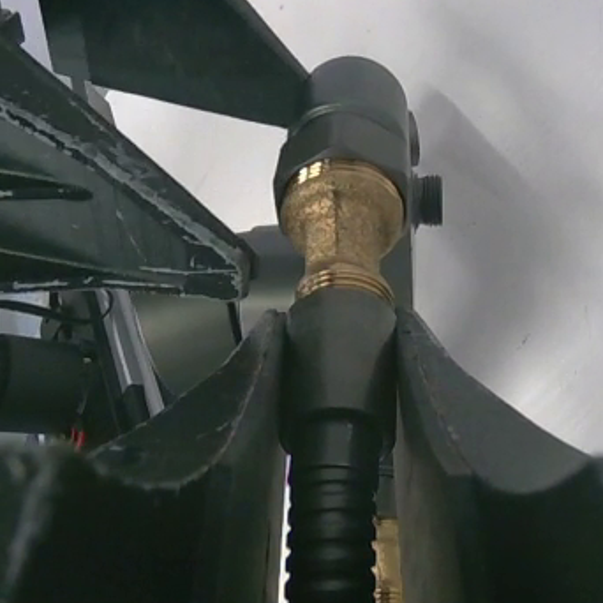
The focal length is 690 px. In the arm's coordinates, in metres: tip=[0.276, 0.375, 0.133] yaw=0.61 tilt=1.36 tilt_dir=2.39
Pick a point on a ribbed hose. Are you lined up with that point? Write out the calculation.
Ribbed hose: pixel (332, 582)
Where the gripper would land if lowered straight down: (599, 391)
Error right in the picture ≈ 0.026 m (measured in the arm's xy plane; from this camera angle, the point appears left of the landing spot)
Error up in the picture ≈ -0.049 m
Picture right, in the arm's axes = (cos(yaw), sin(yaw)) = (cos(0.61), sin(0.61)) = (0.820, 0.573)
Picture up, in the arm's axes = (-sin(yaw), cos(yaw)) = (-0.573, 0.820)
Move = error right × picture right + error up × picture up = 0.026 × (0.820, 0.573) + (-0.049) × (-0.573, 0.820) = (0.049, -0.025) m
Target = tip + move = (0.276, 0.375) + (0.049, -0.025) = (0.325, 0.350) m
Distance to move = √(0.049² + (-0.025)²) = 0.055 m
Lined up (within 0.02 m)? 0.055 ≥ 0.02, so no
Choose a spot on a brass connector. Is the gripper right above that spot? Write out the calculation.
Brass connector: pixel (342, 208)
Where the gripper would land if lowered straight down: (599, 391)
Error right in the picture ≈ 0.013 m (measured in the arm's xy plane; from this camera angle, the point appears left of the landing spot)
Error up in the picture ≈ 0.019 m
Picture right, in the arm's axes = (cos(yaw), sin(yaw)) = (cos(0.61), sin(0.61)) = (0.820, 0.573)
Picture up, in the arm's axes = (-sin(yaw), cos(yaw)) = (-0.573, 0.820)
Move = error right × picture right + error up × picture up = 0.013 × (0.820, 0.573) + 0.019 × (-0.573, 0.820) = (0.000, 0.023) m
Target = tip + move = (0.276, 0.375) + (0.000, 0.023) = (0.276, 0.398) m
Distance to move = √(0.000² + 0.023²) = 0.023 m
Lined up (within 0.02 m)? 0.023 ≥ 0.02, so no
